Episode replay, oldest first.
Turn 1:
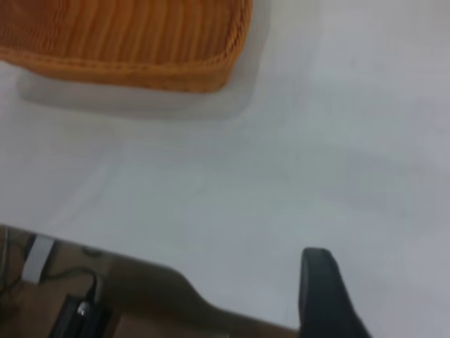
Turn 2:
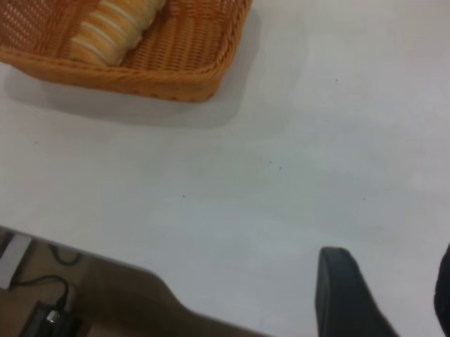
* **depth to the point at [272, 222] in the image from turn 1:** 42.7 centimetres.
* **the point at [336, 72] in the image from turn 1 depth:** 48.0 centimetres.
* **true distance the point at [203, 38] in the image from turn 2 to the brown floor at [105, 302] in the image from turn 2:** 82.8 centimetres.
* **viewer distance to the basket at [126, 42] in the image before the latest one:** 52.6 centimetres.
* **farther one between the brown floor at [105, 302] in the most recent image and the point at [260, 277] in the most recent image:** The brown floor at [105, 302] in the most recent image.
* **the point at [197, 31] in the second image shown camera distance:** 53.8 centimetres.
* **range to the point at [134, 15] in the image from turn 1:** 54.0 centimetres.
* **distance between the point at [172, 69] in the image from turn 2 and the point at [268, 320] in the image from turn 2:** 30.5 centimetres.
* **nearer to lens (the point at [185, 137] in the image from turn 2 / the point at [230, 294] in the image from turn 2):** The point at [230, 294] in the image from turn 2.
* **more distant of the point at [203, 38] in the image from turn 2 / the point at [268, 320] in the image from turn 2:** The point at [203, 38] in the image from turn 2.
